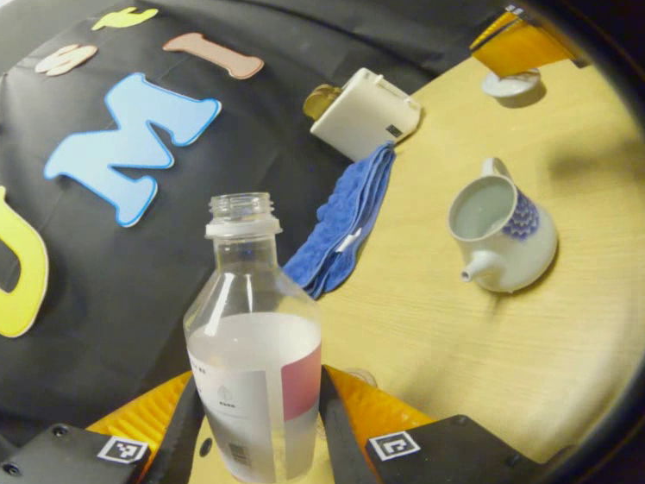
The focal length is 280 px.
Q1. The table at (477, 350) closer than pixel (216, 380)? Yes or no?
A1. no

Q2. Depth to pixel (52, 187), please. Tell me briefly.
A2. About 0.397 m from the camera.

Q3. Is pixel (346, 304) nearer the camera than pixel (204, 325), or is it the reverse? Tell me briefly.
A3. Pixel (204, 325), by the look of it.

Q4. Estimate how far pixel (452, 419) lies from the table at (477, 350) in the physical scene. Tell me briefly.
A4. It's about 0.141 m.

